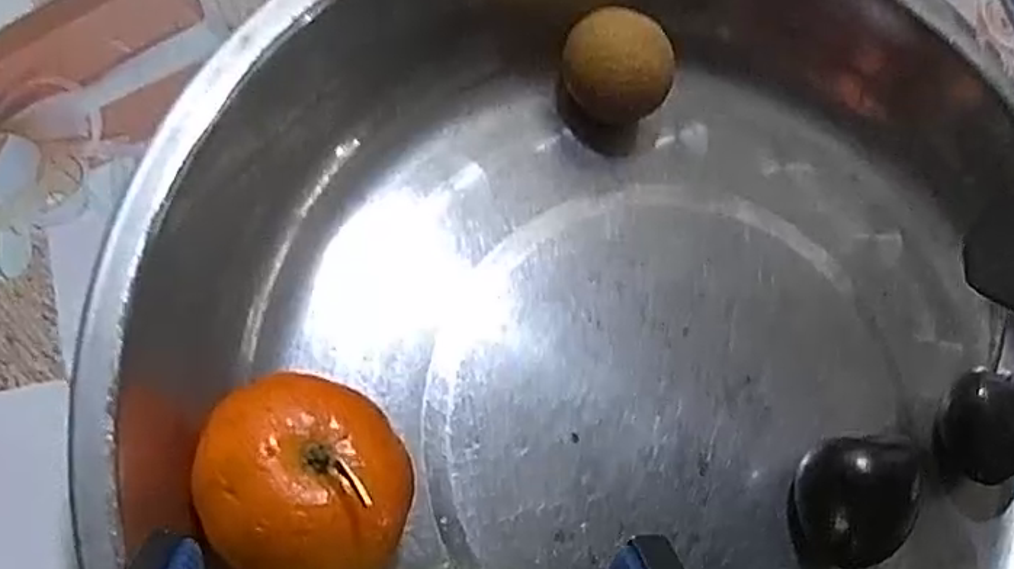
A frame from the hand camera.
Hey, how wide's the small brown round fruit at pixel 619,54? around 2.4 centimetres
Could you estimate how far the steel bowl at pixel 603,336 is from the camera? around 17.8 centimetres
